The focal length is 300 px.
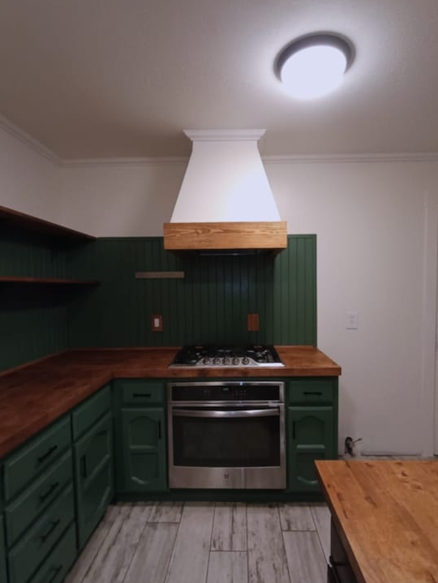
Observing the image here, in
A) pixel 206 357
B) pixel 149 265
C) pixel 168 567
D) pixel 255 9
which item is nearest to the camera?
pixel 255 9

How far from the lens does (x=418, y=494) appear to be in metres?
0.73

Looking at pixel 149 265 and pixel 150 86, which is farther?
pixel 149 265

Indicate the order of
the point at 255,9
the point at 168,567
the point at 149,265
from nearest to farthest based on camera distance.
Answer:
the point at 255,9 < the point at 168,567 < the point at 149,265

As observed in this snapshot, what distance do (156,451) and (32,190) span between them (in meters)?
2.05

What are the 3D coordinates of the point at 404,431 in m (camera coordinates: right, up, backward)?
(1.54, -1.17, -2.34)

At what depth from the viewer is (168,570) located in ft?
4.75

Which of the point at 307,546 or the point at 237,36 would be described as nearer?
the point at 237,36

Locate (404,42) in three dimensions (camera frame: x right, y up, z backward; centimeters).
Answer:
(81, 108, -129)

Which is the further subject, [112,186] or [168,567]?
[112,186]

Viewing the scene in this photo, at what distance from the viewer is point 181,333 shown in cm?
252

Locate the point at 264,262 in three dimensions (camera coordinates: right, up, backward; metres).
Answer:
(0.39, 0.24, -2.46)

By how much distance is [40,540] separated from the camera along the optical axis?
4.01 feet

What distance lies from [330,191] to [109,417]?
234 cm

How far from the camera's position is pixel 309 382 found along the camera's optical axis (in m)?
1.85

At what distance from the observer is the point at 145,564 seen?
149 centimetres

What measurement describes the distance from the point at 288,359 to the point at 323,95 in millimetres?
1598

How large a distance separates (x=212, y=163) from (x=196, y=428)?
1.79 meters

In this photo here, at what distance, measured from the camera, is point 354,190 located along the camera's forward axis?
2.41 meters

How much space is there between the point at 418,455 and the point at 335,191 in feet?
7.54

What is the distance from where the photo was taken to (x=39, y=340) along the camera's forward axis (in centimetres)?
225

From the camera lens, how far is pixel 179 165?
8.34ft

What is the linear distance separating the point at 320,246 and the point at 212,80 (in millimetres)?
1417
